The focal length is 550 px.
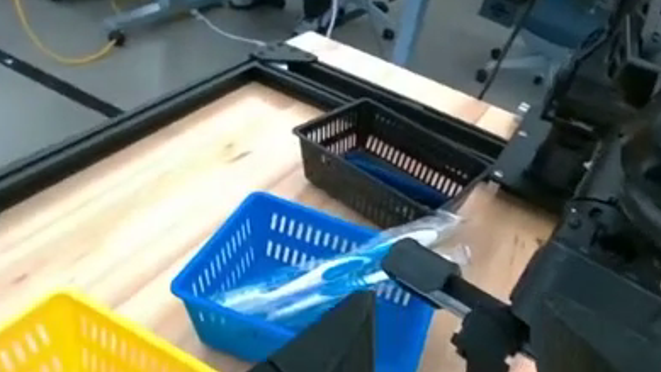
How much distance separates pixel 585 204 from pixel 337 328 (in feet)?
0.649

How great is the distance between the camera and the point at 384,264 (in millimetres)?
262

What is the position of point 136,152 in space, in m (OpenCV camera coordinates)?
(-0.174, -0.030, 0.533)

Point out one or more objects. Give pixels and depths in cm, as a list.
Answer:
- blue tray [284, 277]: 37.0 cm

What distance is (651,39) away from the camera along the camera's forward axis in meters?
0.260

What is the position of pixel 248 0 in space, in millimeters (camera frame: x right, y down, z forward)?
(-423, -993, 3123)

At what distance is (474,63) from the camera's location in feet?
9.827

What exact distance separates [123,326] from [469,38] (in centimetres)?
326.0

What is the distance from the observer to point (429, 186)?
0.552 m

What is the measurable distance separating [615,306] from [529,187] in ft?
1.256

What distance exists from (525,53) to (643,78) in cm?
318.4

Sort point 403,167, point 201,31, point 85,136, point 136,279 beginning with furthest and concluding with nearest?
1. point 201,31
2. point 403,167
3. point 85,136
4. point 136,279

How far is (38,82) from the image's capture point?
7.175ft

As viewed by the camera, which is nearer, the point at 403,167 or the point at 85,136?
the point at 85,136

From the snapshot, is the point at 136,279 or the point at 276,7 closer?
the point at 136,279

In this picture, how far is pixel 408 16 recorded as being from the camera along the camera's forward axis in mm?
2303

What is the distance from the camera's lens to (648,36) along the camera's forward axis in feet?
0.854

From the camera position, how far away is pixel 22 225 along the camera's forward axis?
44.0 centimetres
